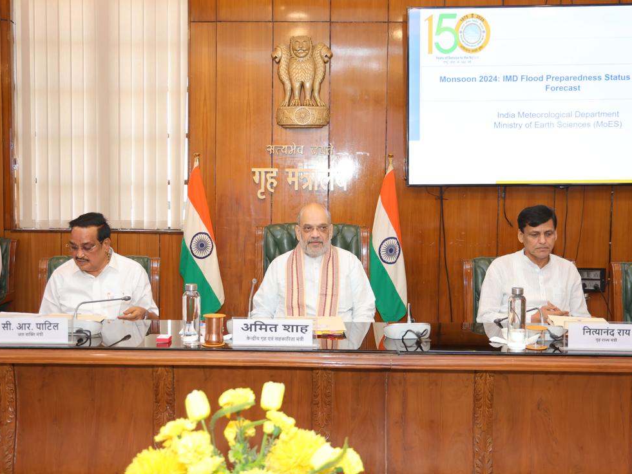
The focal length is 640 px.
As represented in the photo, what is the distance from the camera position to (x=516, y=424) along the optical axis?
213 centimetres

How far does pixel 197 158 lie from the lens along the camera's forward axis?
4.68 m

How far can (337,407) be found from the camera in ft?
7.11

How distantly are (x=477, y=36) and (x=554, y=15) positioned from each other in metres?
0.53

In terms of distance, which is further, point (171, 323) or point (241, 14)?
point (241, 14)

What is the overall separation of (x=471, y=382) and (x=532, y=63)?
2978 mm

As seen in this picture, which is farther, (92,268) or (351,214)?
(351,214)

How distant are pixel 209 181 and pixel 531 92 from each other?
2385 mm

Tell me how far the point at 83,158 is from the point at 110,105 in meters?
0.47

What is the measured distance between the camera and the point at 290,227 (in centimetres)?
373

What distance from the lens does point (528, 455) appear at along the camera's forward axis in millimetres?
2125

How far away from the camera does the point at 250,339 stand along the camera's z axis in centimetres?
224

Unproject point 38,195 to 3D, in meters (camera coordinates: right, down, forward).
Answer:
(-2.17, -0.33, 5.03)

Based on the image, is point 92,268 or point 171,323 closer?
point 171,323

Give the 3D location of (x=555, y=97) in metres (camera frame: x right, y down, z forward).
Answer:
(1.64, -0.96, 4.43)

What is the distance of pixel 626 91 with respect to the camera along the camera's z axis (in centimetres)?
437

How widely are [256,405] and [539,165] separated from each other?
3097 mm

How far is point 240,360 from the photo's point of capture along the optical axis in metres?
2.13

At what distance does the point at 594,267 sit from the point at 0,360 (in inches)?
159

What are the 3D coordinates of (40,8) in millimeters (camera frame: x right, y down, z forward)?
(-2125, -1764, 4959)

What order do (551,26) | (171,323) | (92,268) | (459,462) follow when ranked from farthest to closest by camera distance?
1. (551,26)
2. (92,268)
3. (171,323)
4. (459,462)

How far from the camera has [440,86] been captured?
4453mm

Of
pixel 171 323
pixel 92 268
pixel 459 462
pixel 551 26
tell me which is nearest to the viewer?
pixel 459 462
